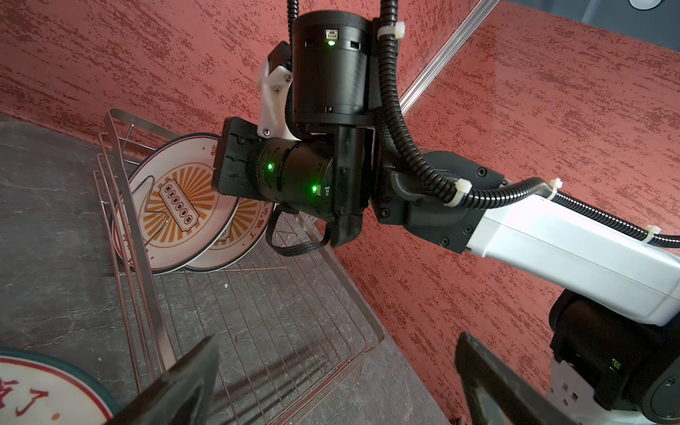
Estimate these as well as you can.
Prompt: how far left-right is the dish rack at pixel (284, 310) relative to the hand
[mm] Digits only. Positive means right.
Response: -92

Prompt: Forward gap along the approach axis between gripper tips and the dish rack at pixel (284, 310) in mm? Digits only.
Response: 255

